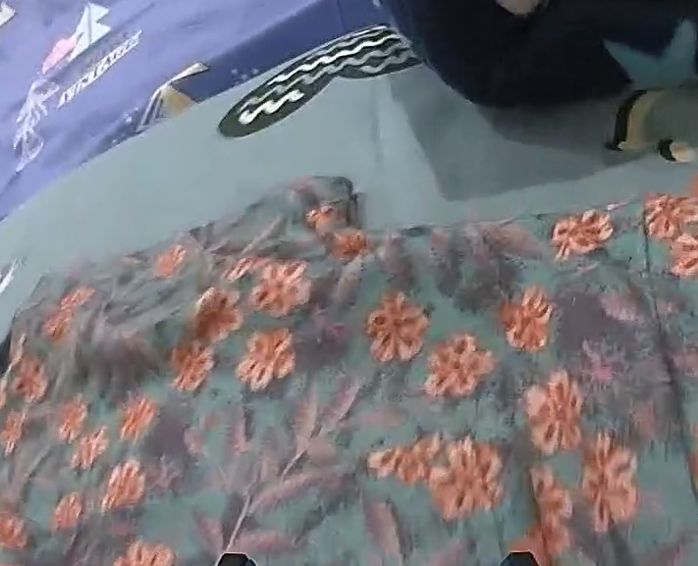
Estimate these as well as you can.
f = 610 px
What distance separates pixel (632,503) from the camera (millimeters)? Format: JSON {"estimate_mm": 106}
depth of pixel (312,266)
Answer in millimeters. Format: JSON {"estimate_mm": 198}
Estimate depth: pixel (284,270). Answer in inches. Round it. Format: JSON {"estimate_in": 8}
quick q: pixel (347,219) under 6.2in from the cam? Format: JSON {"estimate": false}
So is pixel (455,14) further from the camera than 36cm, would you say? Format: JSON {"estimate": false}
